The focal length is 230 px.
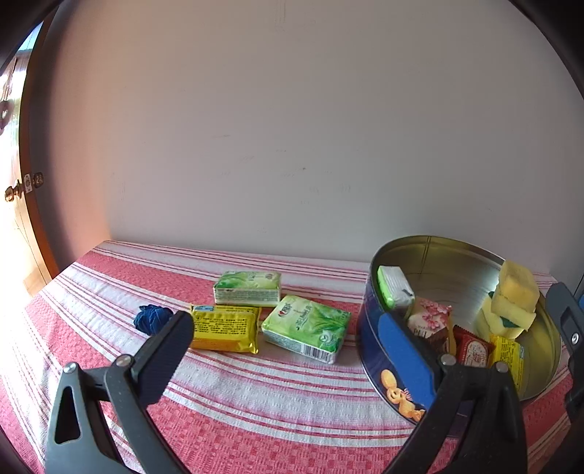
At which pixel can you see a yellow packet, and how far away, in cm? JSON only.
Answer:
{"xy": [224, 327], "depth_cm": 19.3}

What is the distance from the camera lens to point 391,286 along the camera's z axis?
6.59 inches

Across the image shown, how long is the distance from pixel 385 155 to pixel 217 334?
29.6cm

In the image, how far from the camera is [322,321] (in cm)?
19.2

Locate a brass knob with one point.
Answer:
(14, 190)

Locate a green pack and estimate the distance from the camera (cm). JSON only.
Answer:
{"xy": [393, 288], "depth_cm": 16.4}

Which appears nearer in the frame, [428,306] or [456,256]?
[428,306]

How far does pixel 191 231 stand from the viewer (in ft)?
1.216

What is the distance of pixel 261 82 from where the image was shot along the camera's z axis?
24.5 centimetres

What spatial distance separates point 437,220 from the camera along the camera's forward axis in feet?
0.944

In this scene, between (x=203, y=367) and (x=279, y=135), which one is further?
(x=279, y=135)

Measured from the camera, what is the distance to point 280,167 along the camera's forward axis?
29.9 cm

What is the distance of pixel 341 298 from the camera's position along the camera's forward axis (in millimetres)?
260

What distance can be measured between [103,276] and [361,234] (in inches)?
16.81

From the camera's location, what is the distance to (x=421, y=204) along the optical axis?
28.3 cm

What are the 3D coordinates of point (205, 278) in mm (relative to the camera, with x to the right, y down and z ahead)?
(-111, 40, 293)

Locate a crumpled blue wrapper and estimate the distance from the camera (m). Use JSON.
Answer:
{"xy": [151, 317], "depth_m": 0.186}

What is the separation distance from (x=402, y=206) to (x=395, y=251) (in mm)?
80

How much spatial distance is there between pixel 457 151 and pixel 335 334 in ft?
1.013

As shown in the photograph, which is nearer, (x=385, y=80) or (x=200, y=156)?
(x=385, y=80)

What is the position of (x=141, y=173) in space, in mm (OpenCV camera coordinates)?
(-270, -142, 337)

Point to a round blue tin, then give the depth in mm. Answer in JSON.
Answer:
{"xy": [456, 261], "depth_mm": 268}
